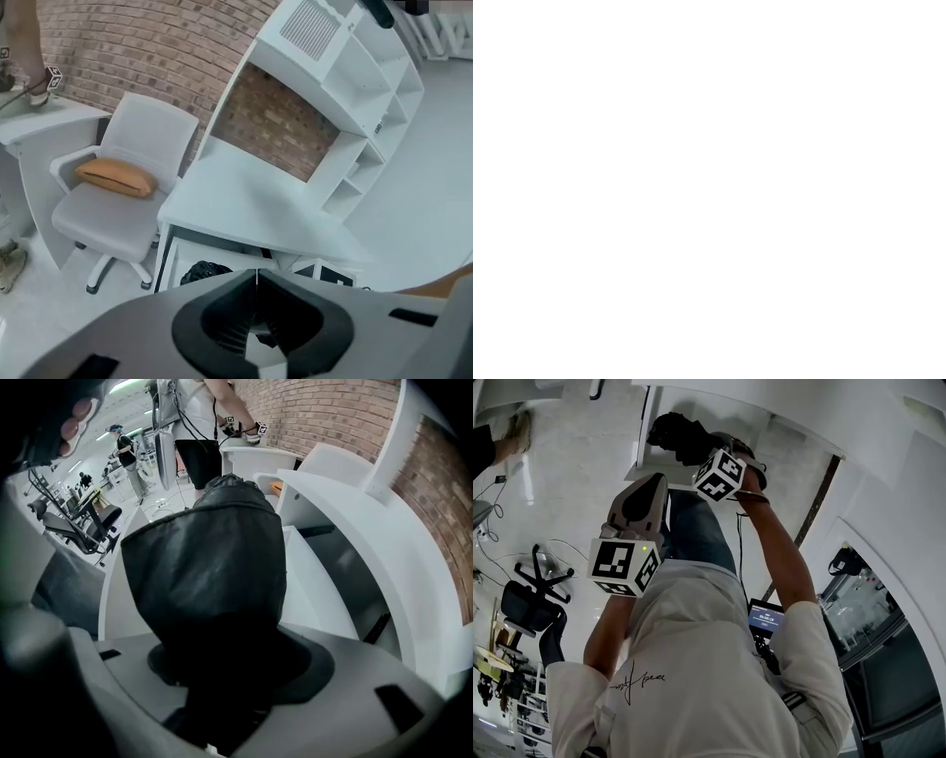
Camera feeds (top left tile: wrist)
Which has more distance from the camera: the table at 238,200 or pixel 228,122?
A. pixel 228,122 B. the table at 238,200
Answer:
A
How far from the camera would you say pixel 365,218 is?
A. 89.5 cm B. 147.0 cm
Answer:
A
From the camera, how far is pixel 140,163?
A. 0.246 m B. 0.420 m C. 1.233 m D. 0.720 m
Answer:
D
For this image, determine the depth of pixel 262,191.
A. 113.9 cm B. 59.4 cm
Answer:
B
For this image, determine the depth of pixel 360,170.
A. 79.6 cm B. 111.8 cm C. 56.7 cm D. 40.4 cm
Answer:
A
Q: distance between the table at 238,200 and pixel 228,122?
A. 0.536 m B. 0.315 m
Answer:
A
